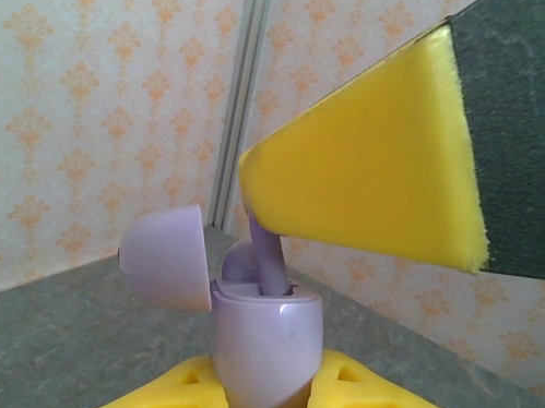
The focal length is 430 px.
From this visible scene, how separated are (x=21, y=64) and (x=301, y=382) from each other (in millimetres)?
597

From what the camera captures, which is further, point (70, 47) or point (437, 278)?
point (437, 278)

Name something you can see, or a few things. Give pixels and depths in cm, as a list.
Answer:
- lilac earbud [265,255]: 8.8 cm
- charging case [262,342]: 7.1 cm

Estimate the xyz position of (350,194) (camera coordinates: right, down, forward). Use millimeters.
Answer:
(12, -1, 68)

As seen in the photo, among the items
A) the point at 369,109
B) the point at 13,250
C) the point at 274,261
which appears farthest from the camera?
the point at 13,250

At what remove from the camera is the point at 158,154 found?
2.548 ft

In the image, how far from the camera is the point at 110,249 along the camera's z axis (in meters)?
0.757

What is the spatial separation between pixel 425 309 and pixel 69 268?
0.614m

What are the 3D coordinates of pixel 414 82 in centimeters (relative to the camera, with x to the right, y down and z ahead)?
(1.9, -1.6, 5.9)

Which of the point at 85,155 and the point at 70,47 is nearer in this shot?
the point at 70,47

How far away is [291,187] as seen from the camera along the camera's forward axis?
0.073 metres

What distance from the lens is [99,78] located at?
0.630 m

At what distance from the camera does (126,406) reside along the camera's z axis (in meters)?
0.065

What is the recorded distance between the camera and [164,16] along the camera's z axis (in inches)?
26.91

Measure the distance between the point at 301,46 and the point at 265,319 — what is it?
0.794 m

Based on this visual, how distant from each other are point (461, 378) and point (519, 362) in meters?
0.131

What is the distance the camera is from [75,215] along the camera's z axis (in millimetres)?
674

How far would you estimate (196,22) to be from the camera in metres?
0.739
